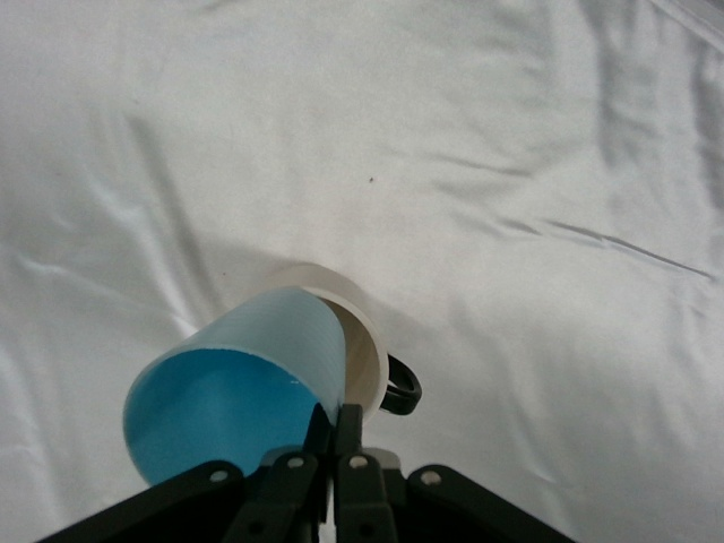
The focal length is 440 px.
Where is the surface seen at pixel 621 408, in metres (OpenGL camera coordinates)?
(0.204, -0.106, -0.347)

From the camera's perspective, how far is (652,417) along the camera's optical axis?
351 mm

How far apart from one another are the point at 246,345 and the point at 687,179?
0.334 meters

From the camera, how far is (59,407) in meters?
0.314

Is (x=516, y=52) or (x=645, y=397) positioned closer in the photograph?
(x=516, y=52)

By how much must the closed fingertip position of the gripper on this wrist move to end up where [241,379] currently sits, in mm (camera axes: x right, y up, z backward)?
(-52, 10, -56)

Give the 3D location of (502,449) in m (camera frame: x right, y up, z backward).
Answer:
(0.109, -0.138, -0.346)

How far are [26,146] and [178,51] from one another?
0.376 feet

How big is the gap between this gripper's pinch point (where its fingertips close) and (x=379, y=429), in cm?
18.1

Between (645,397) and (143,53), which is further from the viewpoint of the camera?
(645,397)

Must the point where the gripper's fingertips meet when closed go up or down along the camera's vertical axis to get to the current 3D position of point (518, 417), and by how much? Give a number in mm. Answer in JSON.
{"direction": "down", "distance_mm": 49}

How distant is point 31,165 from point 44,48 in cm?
7.2

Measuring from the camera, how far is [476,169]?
11.85 inches

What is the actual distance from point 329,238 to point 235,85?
0.376 feet

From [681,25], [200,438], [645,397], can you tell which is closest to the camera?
[200,438]

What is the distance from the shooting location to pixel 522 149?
0.986 ft

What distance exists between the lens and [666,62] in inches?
11.69

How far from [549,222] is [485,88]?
0.337 ft

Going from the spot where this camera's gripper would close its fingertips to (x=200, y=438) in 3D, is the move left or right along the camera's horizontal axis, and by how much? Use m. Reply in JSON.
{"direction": "left", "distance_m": 0.058}

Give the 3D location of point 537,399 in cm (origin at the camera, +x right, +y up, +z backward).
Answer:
(13.4, -9.6, -34.0)

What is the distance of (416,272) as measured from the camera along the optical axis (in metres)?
0.312

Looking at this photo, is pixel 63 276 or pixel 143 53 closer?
pixel 143 53

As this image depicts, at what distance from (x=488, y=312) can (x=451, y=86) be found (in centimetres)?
15.9

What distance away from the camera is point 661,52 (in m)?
0.295

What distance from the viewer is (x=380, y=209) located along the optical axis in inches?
11.87

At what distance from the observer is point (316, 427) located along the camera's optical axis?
14.2cm

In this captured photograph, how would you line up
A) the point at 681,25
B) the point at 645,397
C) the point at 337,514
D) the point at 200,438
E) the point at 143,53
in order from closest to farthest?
the point at 337,514 → the point at 200,438 → the point at 143,53 → the point at 681,25 → the point at 645,397
